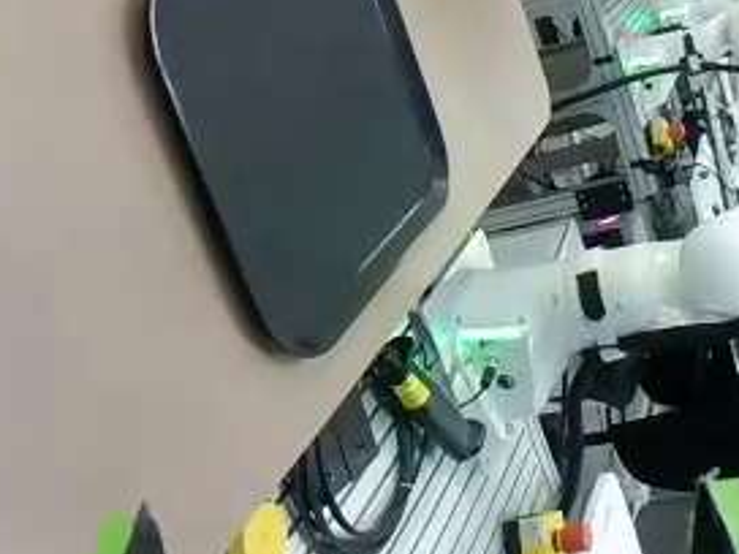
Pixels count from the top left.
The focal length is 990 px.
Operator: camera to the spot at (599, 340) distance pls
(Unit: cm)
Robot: 111.2 cm.
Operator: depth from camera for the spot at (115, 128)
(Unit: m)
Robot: 0.510 m.
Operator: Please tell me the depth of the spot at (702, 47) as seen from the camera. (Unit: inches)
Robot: 99.8 in.
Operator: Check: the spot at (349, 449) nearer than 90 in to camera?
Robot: Yes.
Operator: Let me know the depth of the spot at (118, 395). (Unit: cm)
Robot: 48.0 cm.
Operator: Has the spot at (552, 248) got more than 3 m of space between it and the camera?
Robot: No.
